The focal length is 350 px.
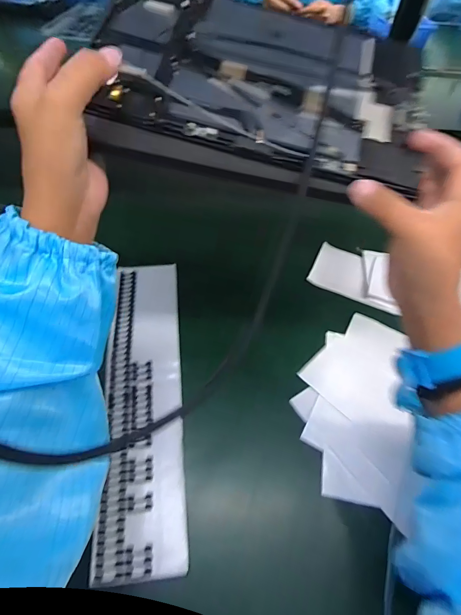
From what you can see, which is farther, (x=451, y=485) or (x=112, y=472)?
(x=112, y=472)

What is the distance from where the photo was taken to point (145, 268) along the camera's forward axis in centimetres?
42.9

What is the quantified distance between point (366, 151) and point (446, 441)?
0.195 m

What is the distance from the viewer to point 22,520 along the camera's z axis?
196 mm

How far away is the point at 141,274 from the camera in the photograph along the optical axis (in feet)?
1.388

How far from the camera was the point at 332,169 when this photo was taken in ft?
0.763

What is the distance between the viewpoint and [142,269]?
1.405 ft

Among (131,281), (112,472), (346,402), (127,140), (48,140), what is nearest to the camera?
(48,140)

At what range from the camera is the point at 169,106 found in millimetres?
231

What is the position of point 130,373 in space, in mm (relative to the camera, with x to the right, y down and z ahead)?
(-98, 65, 346)

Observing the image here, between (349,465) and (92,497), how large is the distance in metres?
0.211

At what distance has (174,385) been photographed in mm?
341

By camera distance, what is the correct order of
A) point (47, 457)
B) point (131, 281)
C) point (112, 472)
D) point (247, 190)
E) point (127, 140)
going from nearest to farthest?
point (47, 457) → point (127, 140) → point (112, 472) → point (131, 281) → point (247, 190)

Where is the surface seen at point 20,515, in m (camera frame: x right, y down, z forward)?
(-0.117, 0.116, 0.196)

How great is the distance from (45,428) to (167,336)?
0.169 metres

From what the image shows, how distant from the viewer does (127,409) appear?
12.85 inches

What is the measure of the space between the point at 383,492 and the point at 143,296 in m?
0.299

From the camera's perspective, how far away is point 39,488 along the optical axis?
0.676 feet

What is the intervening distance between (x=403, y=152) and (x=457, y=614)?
0.279 meters

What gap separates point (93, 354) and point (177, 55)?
0.709 ft

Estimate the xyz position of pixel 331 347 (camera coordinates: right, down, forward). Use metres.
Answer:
(0.105, 0.042, 0.369)

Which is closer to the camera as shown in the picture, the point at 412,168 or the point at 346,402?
the point at 412,168

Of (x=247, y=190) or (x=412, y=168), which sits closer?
(x=412, y=168)
